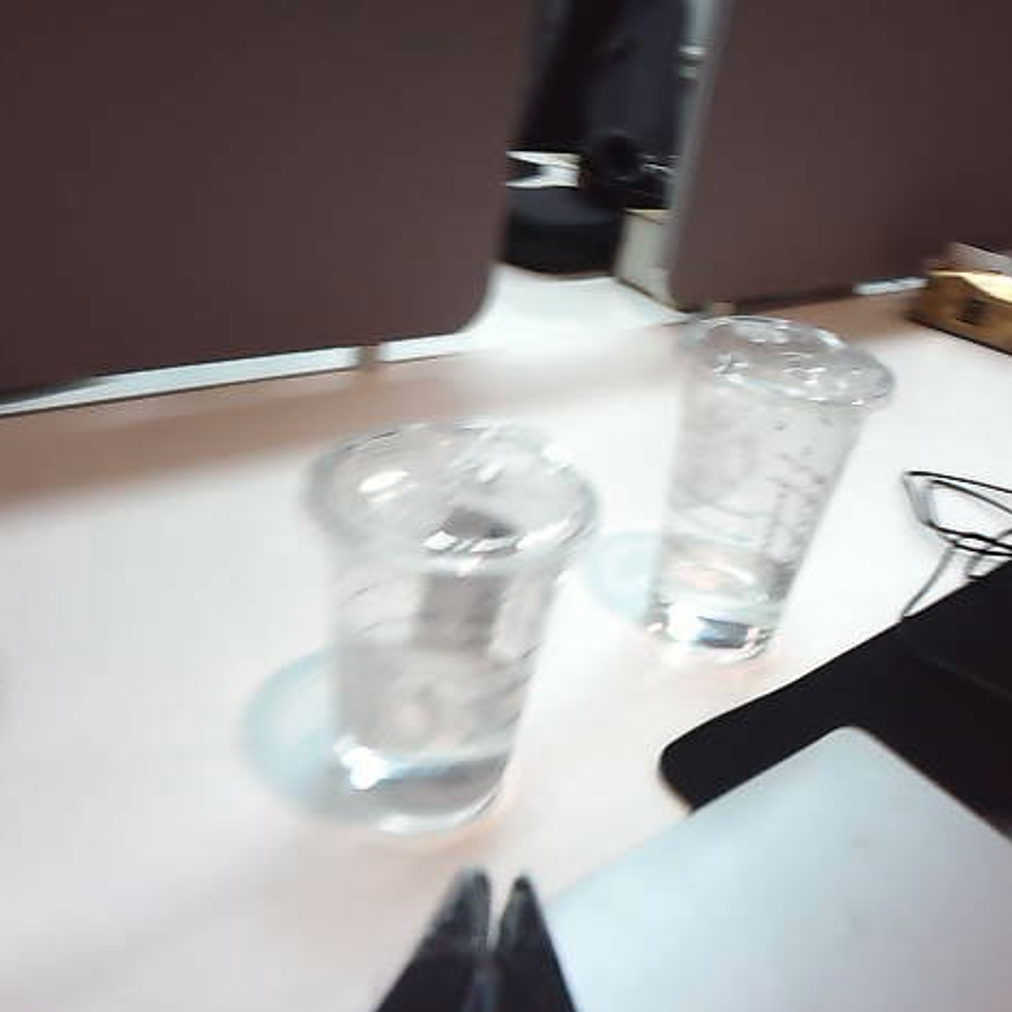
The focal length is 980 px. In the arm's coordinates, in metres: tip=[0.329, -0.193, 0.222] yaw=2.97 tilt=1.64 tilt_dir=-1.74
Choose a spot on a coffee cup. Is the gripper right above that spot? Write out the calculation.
Coffee cup: pixel (450, 619)
Spot straight below the gripper: below the picture
Gap right in the picture ≈ -0.028 m
Gap up in the picture ≈ 0.194 m
Picture right, in the arm's axes = (cos(yaw), sin(yaw)) = (cos(2.97), sin(2.97)) = (-0.985, 0.171)
Picture up, in the arm's axes = (-sin(yaw), cos(yaw)) = (-0.171, -0.985)
Move = gap right × picture right + gap up × picture up = -0.028 × (-0.985, 0.171) + 0.194 × (-0.171, -0.985) = (-0.006, -0.196) m
Target = tip + move = (0.329, -0.193) + (-0.006, -0.196) = (0.323, -0.389) m
Distance to move = √((-0.006)² + (-0.196)²) = 0.196 m
Lined up (within 0.02 m)? 0.196 ≥ 0.02, so no
